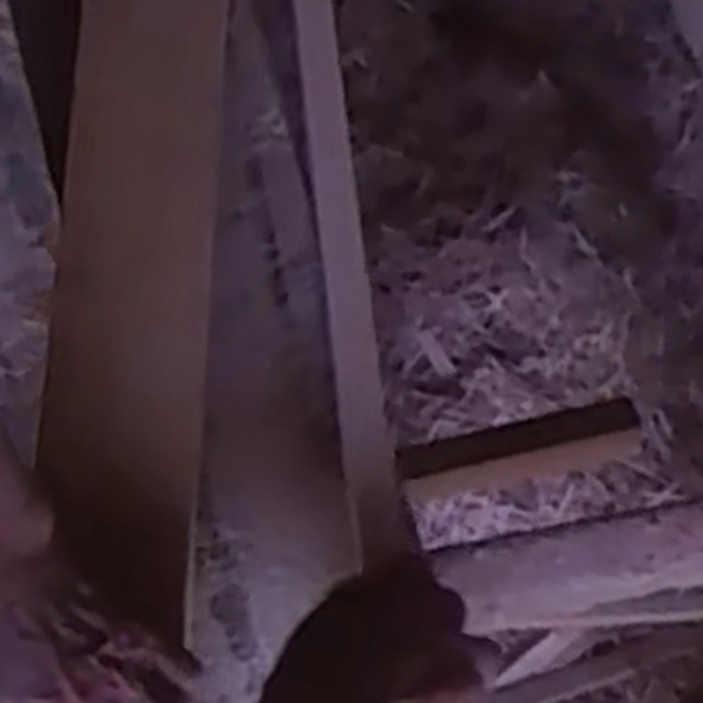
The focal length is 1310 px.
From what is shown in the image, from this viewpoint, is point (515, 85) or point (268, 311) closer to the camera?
point (268, 311)

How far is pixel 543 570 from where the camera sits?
0.78m

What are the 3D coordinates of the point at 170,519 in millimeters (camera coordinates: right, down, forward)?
(-84, 78, 598)

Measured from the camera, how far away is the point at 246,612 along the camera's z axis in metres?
0.66

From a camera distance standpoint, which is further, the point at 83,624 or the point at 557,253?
the point at 557,253

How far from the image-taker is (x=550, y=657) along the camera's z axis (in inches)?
50.56

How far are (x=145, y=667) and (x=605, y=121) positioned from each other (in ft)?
3.20

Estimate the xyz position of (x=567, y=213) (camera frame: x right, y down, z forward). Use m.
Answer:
(0.207, -0.131, 1.295)

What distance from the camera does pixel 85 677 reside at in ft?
1.80

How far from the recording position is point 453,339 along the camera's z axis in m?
1.31

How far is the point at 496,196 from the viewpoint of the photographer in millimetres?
1295

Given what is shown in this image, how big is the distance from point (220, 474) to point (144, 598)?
0.382 ft

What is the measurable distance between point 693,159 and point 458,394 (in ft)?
1.20

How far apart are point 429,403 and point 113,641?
0.77 metres

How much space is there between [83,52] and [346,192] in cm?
16.8

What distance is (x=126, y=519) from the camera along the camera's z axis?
597mm

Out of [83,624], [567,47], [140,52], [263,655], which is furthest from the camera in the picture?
[567,47]

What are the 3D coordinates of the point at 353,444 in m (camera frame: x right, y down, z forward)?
(0.001, 0.050, 0.696)

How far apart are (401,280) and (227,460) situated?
0.68m

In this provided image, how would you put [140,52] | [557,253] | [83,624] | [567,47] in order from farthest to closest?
[567,47], [557,253], [140,52], [83,624]

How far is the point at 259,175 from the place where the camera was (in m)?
0.75

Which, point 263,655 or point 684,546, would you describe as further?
point 684,546

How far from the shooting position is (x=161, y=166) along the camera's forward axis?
707mm
